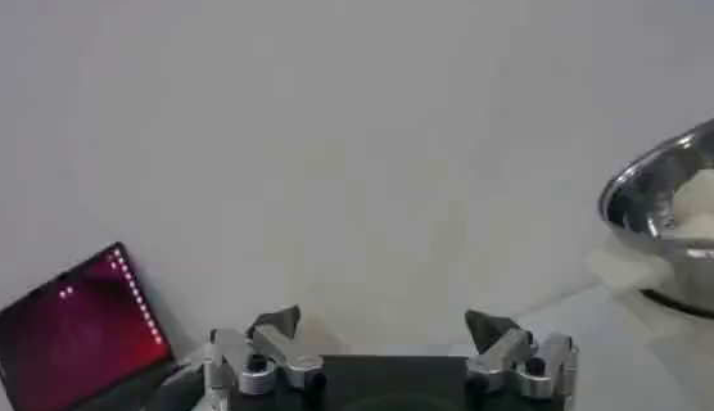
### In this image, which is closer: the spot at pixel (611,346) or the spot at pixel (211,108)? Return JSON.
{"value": "spot at pixel (611,346)"}

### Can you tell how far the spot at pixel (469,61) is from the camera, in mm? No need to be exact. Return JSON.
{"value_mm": 637}

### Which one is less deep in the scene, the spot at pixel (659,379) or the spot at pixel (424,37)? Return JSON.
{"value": "spot at pixel (659,379)"}

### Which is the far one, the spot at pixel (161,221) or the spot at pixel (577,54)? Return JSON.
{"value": "spot at pixel (161,221)"}

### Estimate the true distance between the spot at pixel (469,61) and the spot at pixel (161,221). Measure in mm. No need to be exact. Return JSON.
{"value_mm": 597}

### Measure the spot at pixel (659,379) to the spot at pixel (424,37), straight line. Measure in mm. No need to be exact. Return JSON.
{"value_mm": 541}

